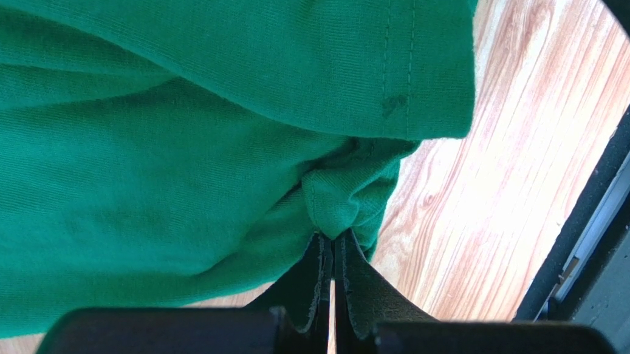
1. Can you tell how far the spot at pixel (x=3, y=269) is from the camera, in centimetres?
Approximately 13.5 centimetres.
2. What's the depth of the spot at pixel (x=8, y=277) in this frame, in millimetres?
It's about 136 millimetres away.
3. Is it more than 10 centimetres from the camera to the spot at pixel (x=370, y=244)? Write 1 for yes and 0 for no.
1
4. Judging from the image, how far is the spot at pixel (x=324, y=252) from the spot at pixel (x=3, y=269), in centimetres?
Estimated: 10.8 centimetres.
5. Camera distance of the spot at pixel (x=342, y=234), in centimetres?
Estimated at 13.5 centimetres.
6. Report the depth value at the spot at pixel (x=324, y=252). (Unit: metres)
Looks like 0.117 metres.
